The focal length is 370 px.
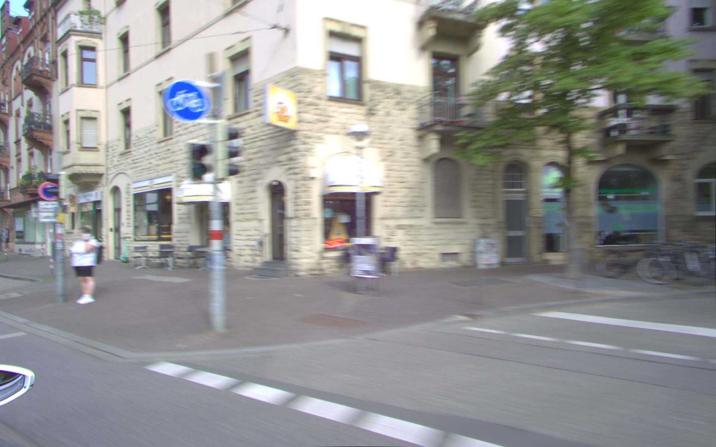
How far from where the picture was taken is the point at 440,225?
12.3 meters

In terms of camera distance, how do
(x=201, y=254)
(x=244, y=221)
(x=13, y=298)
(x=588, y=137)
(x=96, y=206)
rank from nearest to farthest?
(x=13, y=298) < (x=244, y=221) < (x=201, y=254) < (x=588, y=137) < (x=96, y=206)

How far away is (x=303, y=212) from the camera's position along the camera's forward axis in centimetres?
1060

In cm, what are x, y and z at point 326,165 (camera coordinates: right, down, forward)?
(-98, -190, 1106)

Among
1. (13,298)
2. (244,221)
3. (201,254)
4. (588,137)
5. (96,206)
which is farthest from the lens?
(96,206)

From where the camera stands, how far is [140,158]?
16706mm

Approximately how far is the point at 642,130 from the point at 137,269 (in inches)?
771

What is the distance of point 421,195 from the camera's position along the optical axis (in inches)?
479

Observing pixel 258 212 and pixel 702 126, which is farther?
pixel 702 126

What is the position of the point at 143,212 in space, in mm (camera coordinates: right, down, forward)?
(-10164, -833, 17313)

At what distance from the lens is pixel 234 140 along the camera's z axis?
5.94 meters

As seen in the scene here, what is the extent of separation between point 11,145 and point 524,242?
41378mm

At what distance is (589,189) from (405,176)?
7.47 metres

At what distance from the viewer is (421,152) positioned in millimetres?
12174

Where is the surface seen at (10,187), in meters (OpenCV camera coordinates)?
(-30.36, -3.62, 31.96)

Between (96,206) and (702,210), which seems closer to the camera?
(702,210)

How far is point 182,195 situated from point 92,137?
10567 millimetres

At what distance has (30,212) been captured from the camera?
1092 inches

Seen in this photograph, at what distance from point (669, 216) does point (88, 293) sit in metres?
19.2

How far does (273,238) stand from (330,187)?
9.06 feet

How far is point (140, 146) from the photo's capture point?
16716 millimetres

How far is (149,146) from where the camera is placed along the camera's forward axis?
16195mm

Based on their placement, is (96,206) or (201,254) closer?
(201,254)
